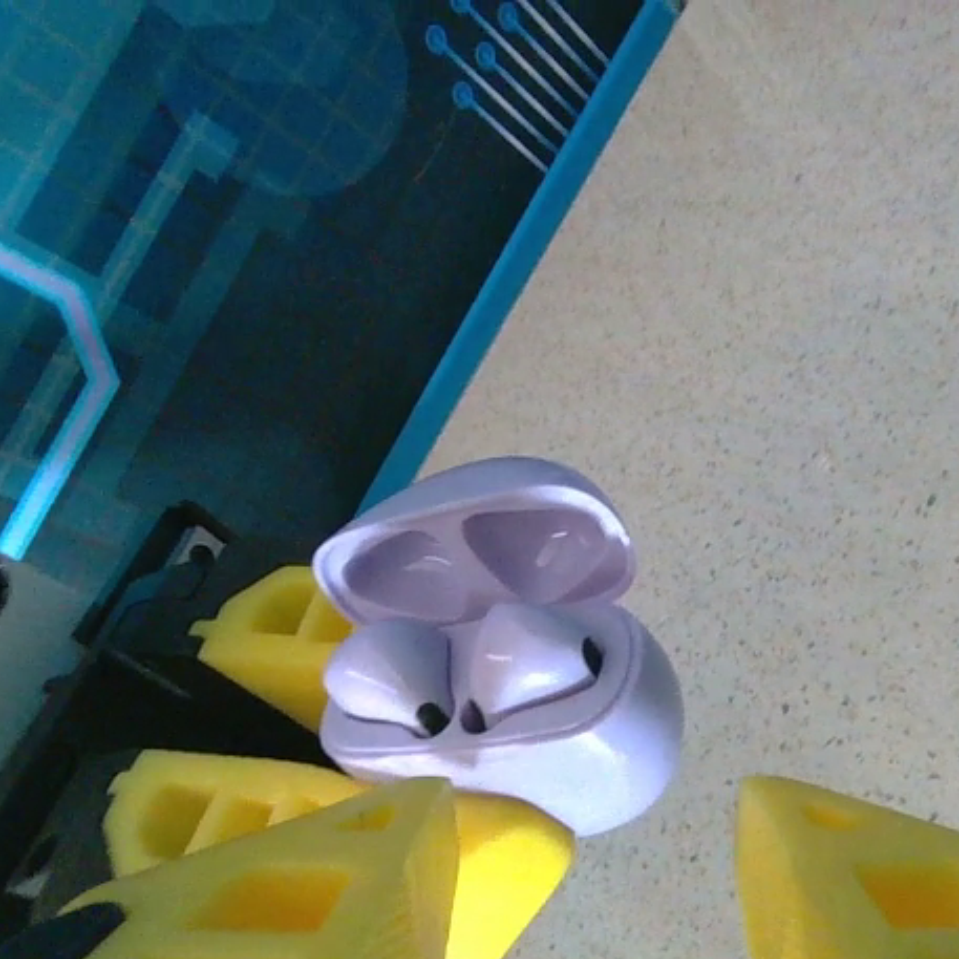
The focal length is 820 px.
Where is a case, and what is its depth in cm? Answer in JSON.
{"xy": [590, 746], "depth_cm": 9.5}
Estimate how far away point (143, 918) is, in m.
0.062
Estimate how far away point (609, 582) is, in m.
0.105
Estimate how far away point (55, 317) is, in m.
0.553
